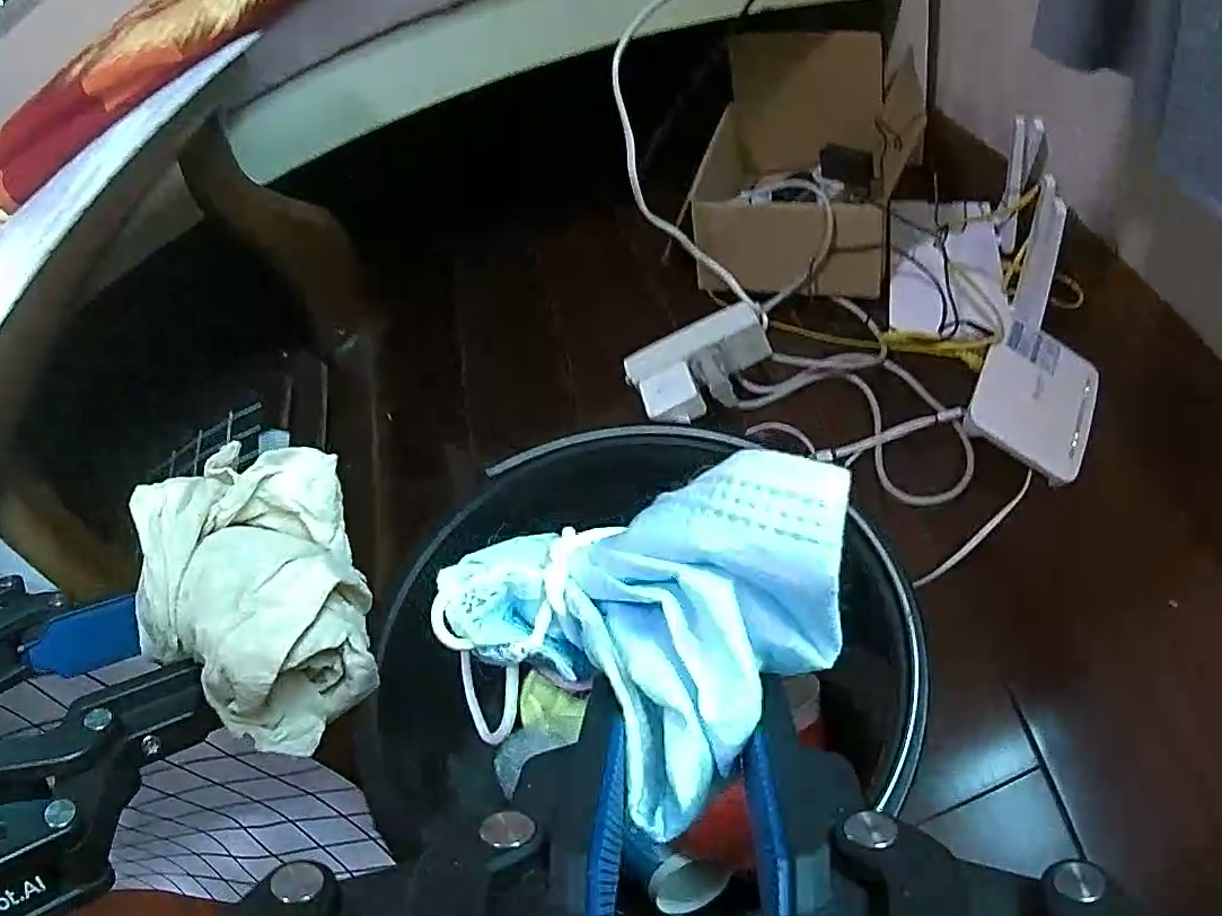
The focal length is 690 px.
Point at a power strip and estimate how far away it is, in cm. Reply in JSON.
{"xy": [693, 357], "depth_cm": 61.3}
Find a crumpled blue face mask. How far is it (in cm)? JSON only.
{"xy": [708, 599], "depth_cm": 10.3}
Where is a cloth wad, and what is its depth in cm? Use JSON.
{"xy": [255, 584], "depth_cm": 12.0}
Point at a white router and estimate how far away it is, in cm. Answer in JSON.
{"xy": [1035, 407], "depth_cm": 54.0}
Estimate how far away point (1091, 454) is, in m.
0.541
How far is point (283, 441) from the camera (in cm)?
61.9
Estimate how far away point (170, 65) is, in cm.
41.2
